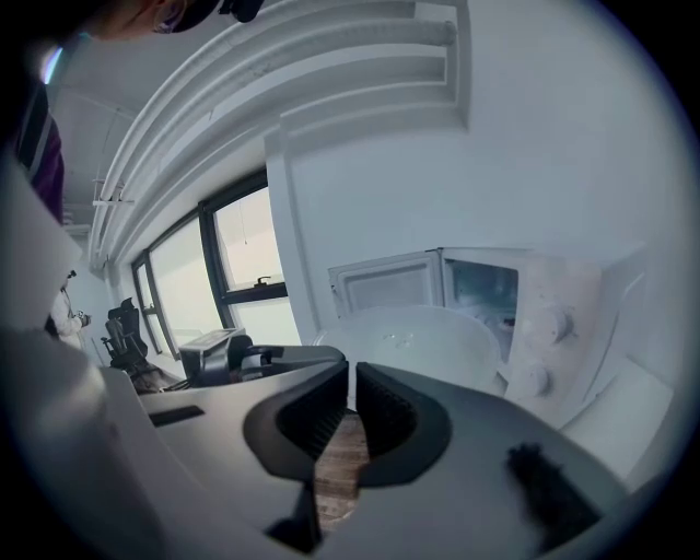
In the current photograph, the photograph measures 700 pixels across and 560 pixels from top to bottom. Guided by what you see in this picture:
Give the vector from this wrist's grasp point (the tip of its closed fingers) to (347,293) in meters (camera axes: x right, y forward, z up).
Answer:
(-0.010, 0.403, 0.011)

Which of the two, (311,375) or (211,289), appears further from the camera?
(211,289)

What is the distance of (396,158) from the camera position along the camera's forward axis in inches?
24.86

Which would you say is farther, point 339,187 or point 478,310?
point 339,187

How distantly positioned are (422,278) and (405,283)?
5.7 centimetres

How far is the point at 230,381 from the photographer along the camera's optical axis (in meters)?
0.106

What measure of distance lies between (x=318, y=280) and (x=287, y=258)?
18.4 centimetres

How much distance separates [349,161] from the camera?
2.177 feet

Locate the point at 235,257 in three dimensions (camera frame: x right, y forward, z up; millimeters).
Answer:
(-930, 1148, 180)

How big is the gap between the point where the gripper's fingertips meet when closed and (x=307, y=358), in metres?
0.065

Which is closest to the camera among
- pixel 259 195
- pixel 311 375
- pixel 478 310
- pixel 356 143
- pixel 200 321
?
pixel 311 375

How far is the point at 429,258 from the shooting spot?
0.460 m

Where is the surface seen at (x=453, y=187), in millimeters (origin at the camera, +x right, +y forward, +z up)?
(449, 613, 413)

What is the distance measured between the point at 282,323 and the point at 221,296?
1.955 feet

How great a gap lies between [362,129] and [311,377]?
37.42 inches

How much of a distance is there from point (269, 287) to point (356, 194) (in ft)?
2.859

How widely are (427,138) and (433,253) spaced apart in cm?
60.8

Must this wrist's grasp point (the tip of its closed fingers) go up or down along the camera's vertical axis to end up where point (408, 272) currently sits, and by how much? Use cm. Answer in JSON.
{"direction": "up", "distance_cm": 7.5}

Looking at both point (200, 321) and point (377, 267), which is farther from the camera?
point (200, 321)

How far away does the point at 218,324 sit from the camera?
49.12 inches

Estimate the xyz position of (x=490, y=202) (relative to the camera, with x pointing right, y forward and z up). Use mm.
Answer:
(627, 580, 351)

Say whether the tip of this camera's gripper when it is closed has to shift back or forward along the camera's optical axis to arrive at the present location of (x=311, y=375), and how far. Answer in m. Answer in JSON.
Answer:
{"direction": "back", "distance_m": 0.023}

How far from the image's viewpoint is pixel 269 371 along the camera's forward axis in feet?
0.447

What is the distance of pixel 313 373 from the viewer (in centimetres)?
8.6

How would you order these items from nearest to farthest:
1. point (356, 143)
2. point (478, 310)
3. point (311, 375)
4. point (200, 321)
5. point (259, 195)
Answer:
point (311, 375) → point (478, 310) → point (356, 143) → point (259, 195) → point (200, 321)

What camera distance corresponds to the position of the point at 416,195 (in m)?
0.647

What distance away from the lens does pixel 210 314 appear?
4.077 feet
